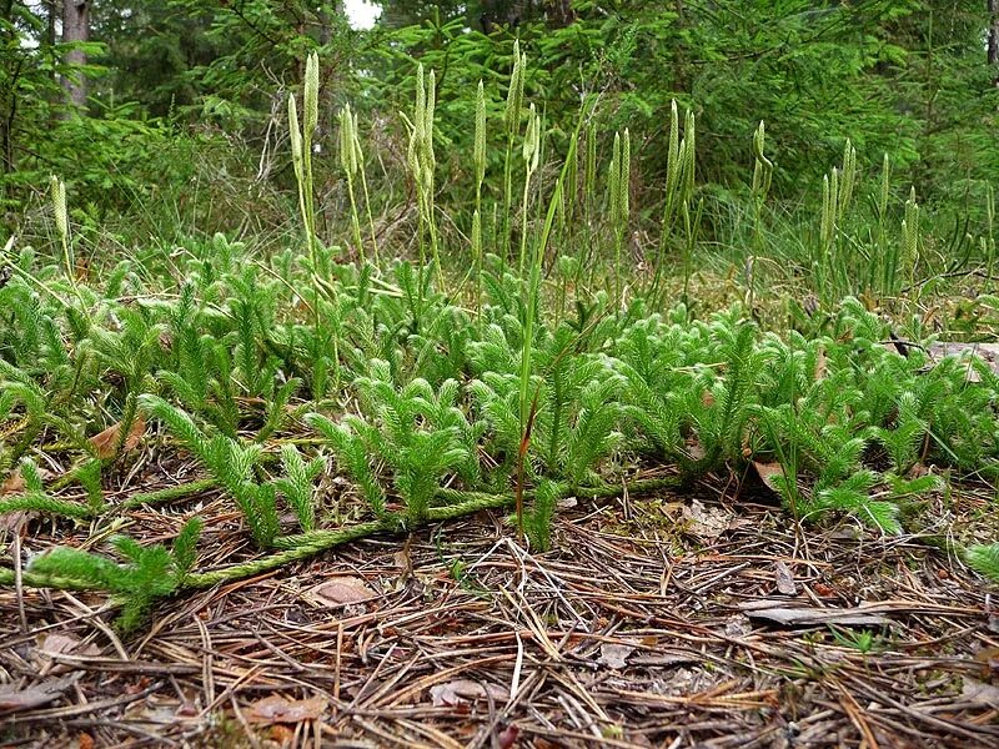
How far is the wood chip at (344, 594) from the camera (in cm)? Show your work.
Opposite edges: (302, 598), (369, 587)
Actual size ≈ 2.4 cm
Apparent size = √((369 − 302)² + (598 − 587)²) = 68 px
Focal length ≈ 970 px
Distance = focal length × actual size ÷ apparent size = 970 × 2.4 ÷ 68 = 34.2 cm
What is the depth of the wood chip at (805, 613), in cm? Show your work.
Opposite edges: (739, 607), (890, 622)
Actual size ≈ 5.1 cm
Apparent size = √((890 − 739)² + (622 − 607)²) = 152 px
Distance = focal length × actual size ÷ apparent size = 970 × 5.1 ÷ 152 = 32.5 cm
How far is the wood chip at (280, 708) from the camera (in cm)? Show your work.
Opposite edges: (242, 711), (326, 708)
Actual size ≈ 2.4 cm
Apparent size = √((326 − 242)² + (711 − 708)²) = 84 px
Distance = focal length × actual size ÷ apparent size = 970 × 2.4 ÷ 84 = 27.7 cm
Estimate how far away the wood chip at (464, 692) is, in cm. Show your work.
Opposite edges: (430, 696), (506, 689)
Actual size ≈ 2.3 cm
Apparent size = √((506 − 430)² + (696 − 689)²) = 76 px
Distance = focal length × actual size ÷ apparent size = 970 × 2.3 ÷ 76 = 29.4 cm
